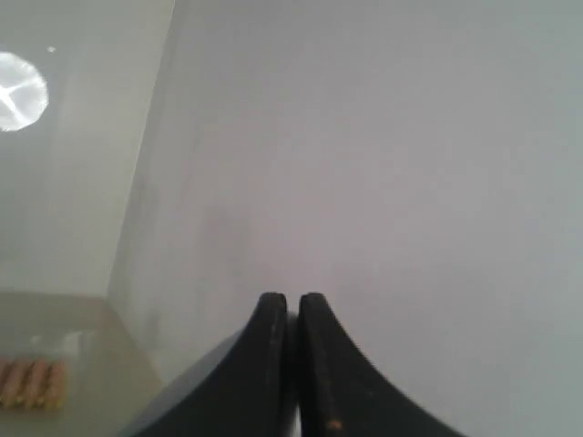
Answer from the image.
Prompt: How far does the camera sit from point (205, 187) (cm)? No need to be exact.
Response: Around 151 cm

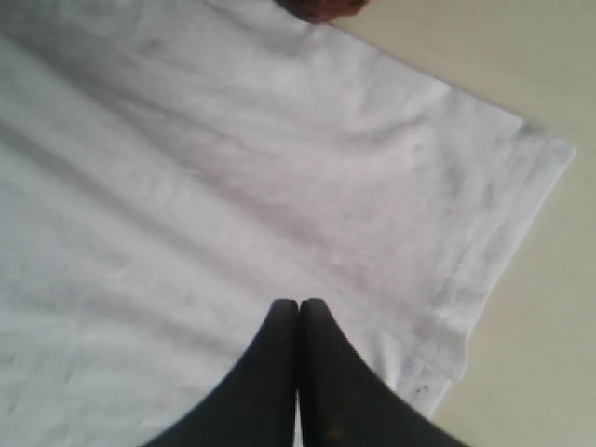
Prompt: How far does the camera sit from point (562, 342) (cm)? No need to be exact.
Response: Around 23 cm

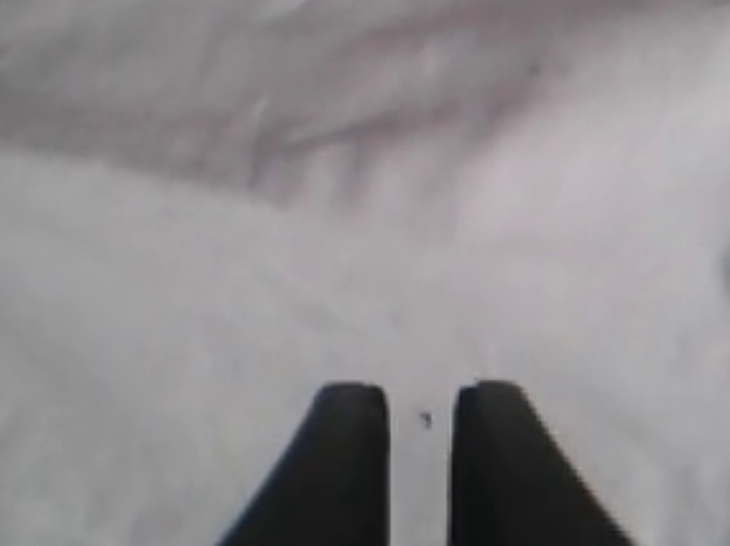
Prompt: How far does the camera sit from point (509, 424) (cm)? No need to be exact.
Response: Around 11 cm

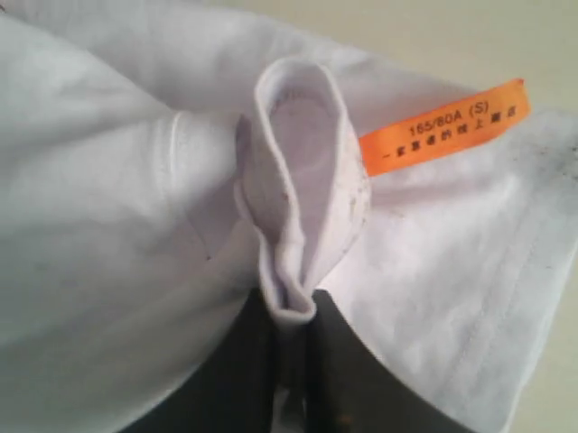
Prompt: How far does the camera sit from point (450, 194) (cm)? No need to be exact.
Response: Around 17 cm

